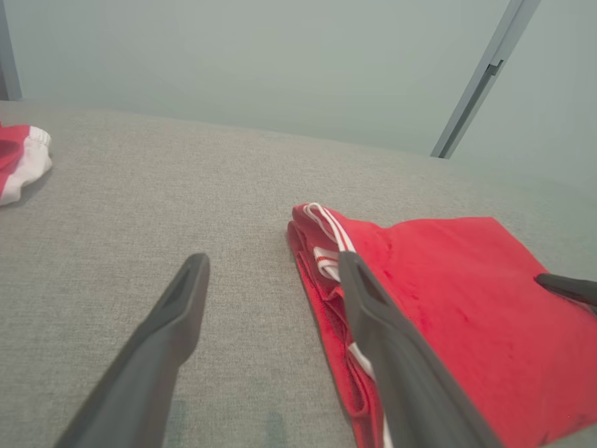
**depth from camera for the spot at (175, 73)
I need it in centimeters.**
About 62 cm from the camera.

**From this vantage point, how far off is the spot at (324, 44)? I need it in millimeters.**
It's about 649 mm away.

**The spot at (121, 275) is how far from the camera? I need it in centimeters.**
Around 19 cm.

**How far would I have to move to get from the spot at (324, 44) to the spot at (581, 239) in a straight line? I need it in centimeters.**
It's about 53 cm.

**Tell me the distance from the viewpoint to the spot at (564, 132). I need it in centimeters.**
89 cm.

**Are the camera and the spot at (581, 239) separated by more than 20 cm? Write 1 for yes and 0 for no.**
1

